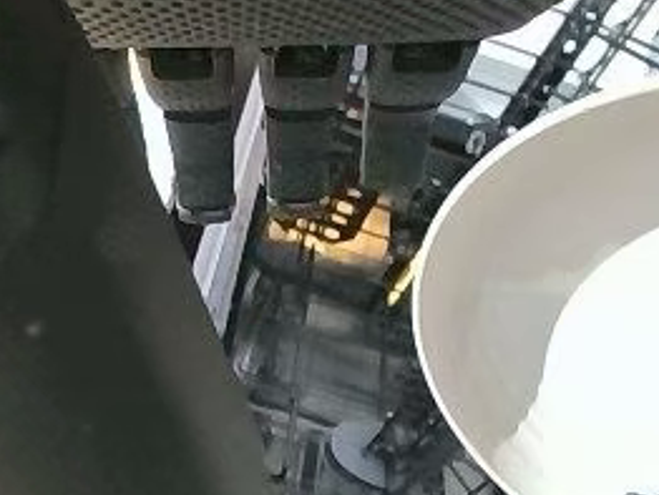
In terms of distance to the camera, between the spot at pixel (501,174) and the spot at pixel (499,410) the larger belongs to the spot at pixel (499,410).
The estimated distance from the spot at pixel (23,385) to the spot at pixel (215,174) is 0.113m.
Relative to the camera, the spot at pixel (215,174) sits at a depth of 0.167m.
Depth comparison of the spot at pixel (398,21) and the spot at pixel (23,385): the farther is the spot at pixel (398,21).
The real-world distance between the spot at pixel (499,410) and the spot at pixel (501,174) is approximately 0.104m.
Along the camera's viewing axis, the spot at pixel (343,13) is 0.075m out.
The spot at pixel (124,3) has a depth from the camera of 0.072m.
